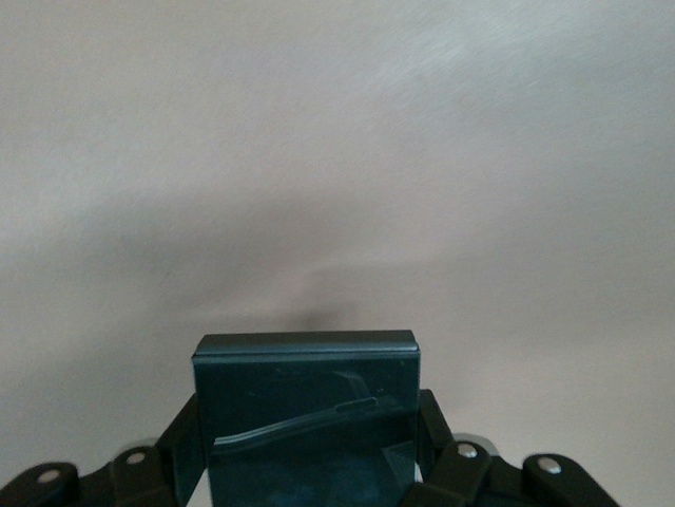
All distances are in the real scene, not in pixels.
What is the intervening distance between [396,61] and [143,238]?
0.14 m

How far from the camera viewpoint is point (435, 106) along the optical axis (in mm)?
181

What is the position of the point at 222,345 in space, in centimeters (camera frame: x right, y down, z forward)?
(-3.7, 2.8, 12.7)

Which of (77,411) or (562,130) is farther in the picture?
(77,411)

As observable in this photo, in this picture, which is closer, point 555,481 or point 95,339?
point 555,481

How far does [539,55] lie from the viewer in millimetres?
177

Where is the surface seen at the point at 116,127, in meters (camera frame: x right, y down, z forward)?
(-0.098, -0.056, 0.178)

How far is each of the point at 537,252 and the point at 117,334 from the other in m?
0.21

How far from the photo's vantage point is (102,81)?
17.3 centimetres

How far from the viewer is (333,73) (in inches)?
6.93

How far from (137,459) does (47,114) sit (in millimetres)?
153

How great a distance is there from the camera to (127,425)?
0.703 feet

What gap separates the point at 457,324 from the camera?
0.21 meters

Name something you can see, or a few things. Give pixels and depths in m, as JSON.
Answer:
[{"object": "phone", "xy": [307, 406], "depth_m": 0.128}]

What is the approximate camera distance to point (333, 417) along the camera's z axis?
129 mm

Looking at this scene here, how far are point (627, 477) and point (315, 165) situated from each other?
0.25 metres

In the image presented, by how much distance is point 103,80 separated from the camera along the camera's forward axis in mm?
173

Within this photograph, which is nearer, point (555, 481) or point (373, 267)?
point (555, 481)
